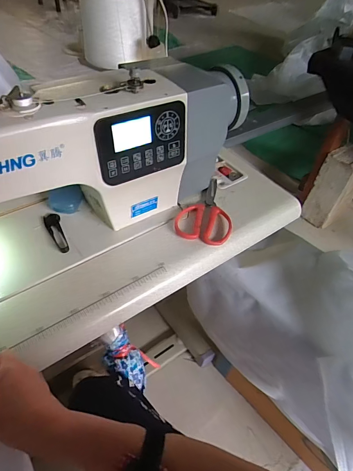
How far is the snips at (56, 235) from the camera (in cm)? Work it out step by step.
Edge pixels: (50, 213), (63, 253)
True span parallel to the image plane ≈ 7.4 cm
Apparent span = sqrt((63 - 50)^2 + (253 - 213)^2) = 42 px
Focal length ≈ 320 px
Distance = focal length * true span / apparent span = 320 * 7.4 / 42 = 56.4 cm
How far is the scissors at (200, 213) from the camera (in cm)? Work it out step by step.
Edge pixels: (217, 184), (174, 229)
True span parallel to the image plane ≈ 12.1 cm
Apparent span = sqrt((217 - 174)^2 + (229 - 184)^2) = 62 px
Distance = focal length * true span / apparent span = 320 * 12.1 / 62 = 62.5 cm
